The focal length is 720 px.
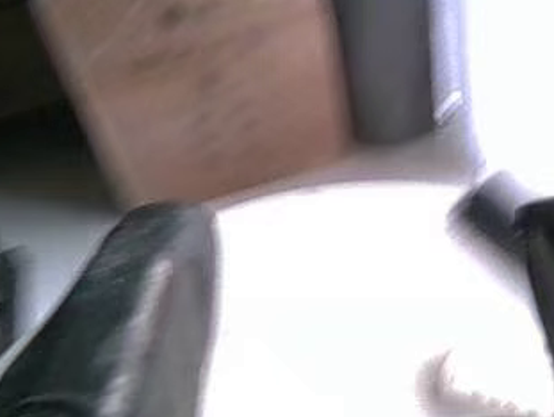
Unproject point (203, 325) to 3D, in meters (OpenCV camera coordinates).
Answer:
(-0.008, 0.013, 0.080)

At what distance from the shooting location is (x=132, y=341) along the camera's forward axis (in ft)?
0.212

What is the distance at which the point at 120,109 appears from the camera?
3.473 ft

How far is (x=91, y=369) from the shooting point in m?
0.062

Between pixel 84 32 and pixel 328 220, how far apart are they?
571 mm

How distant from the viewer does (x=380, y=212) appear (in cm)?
54.5

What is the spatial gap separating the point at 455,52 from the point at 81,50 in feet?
1.815

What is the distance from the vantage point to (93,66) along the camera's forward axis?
1.007 m

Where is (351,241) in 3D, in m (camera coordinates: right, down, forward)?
(0.056, 0.025, 0.529)

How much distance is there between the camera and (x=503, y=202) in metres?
0.518

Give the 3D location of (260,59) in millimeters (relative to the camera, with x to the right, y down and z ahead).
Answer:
(-23, -216, 1054)

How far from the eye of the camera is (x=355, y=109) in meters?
1.163

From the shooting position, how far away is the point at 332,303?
19.35 inches

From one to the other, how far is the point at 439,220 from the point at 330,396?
16.6cm

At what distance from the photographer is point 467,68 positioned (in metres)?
1.002

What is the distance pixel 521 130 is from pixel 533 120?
0.029 meters

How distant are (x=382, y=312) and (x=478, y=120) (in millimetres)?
647
